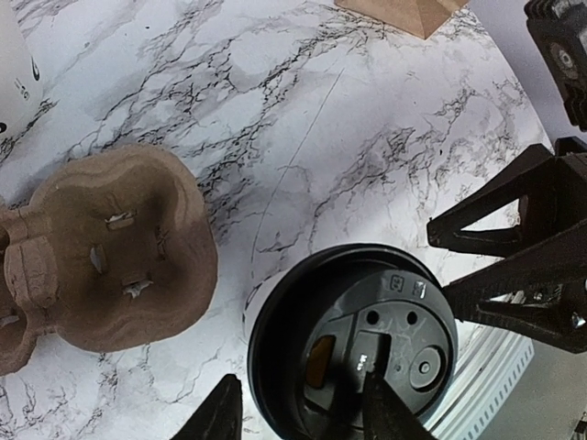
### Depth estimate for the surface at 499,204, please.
About 0.133 metres from the camera.

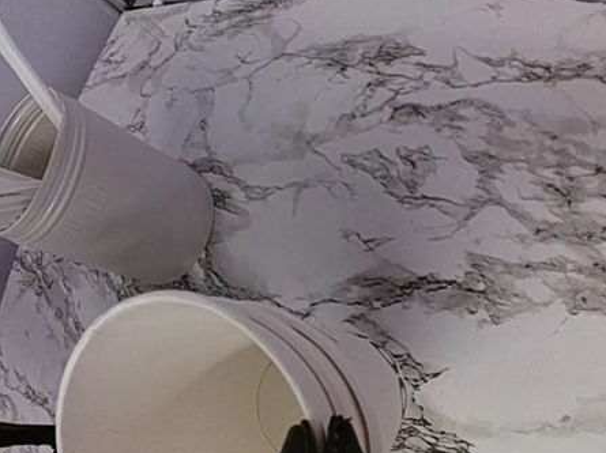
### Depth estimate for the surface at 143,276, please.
About 0.359 metres from the camera.

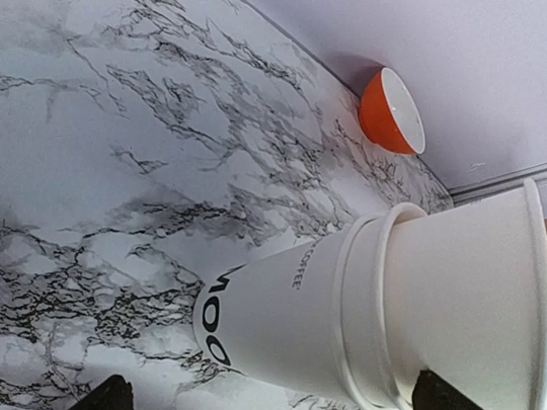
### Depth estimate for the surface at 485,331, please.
About 0.076 metres from the camera.

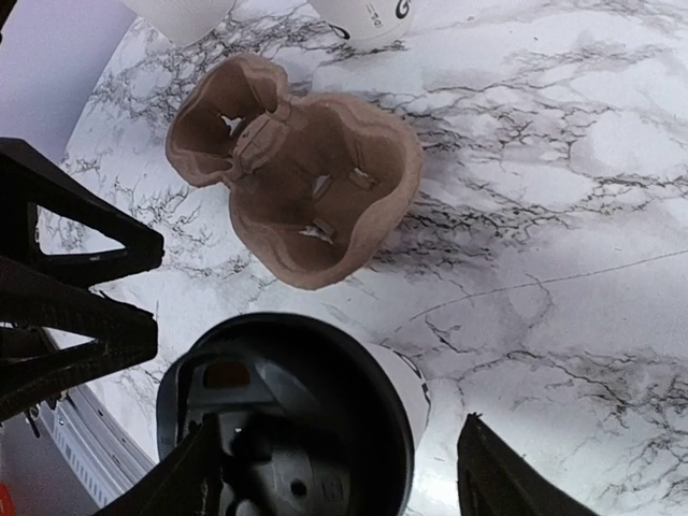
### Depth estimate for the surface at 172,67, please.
About 0.382 metres from the camera.

